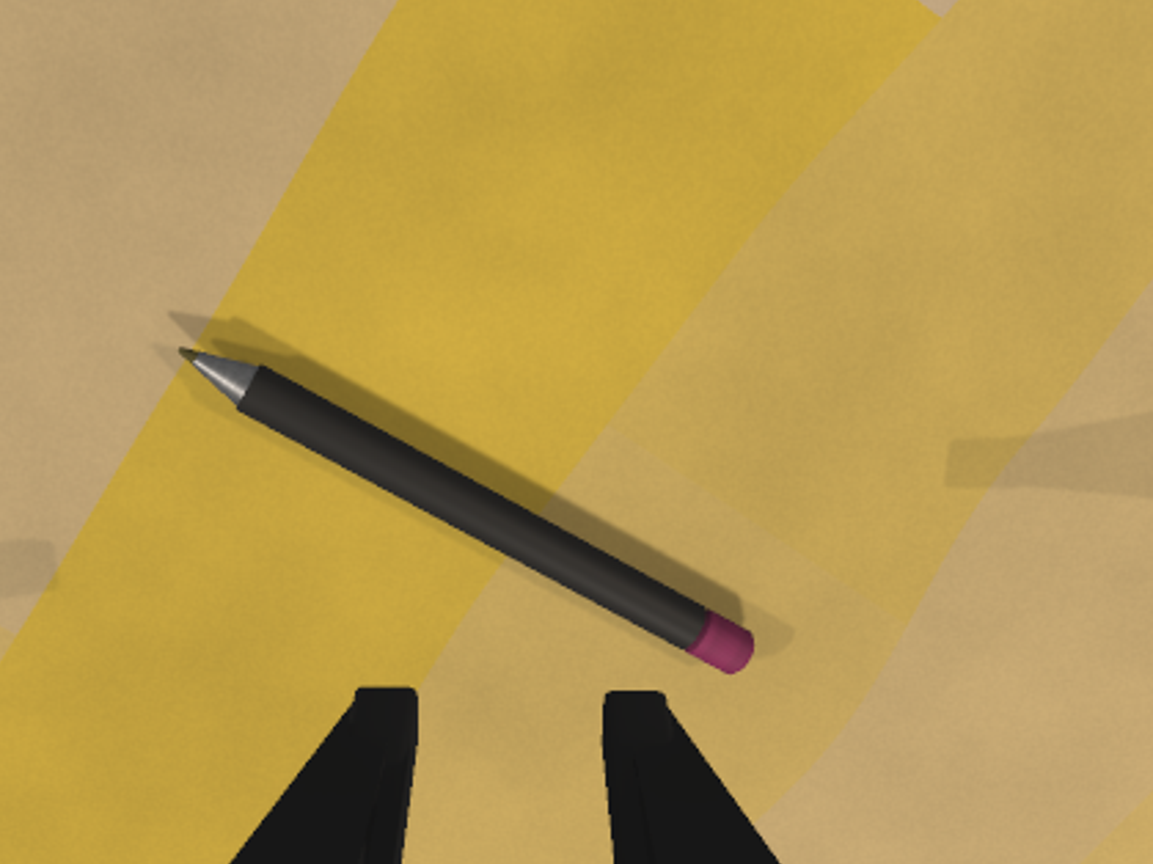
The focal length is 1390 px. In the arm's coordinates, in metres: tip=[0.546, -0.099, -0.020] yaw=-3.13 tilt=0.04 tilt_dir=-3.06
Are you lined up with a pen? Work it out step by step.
Pen: pixel (477, 510)
Spot straight below the gripper: (497, 499)
Error right in the image ≈ -0.002 m
Error up in the image ≈ -0.001 m
Image right, in the arm's axes = (cos(yaw), sin(yaw)) = (cos(-3.13), sin(-3.13)) = (-1.000, -0.012)
Image up, in the arm's axes = (-sin(yaw), cos(yaw)) = (0.012, -1.000)
Move = error right × image right + error up × image up = -0.002 × (-1.000, -0.012) + (-0.001) × (0.012, -1.000) = (0.002, 0.001) m
New position = tip + move = (0.546, -0.099) + (0.002, 0.001) = (0.548, -0.098) m
Length of the move = √(0.002² + 0.001²) = 0.002 m
Lined up (within 0.02 m)? 0.002 < 0.02, so yes
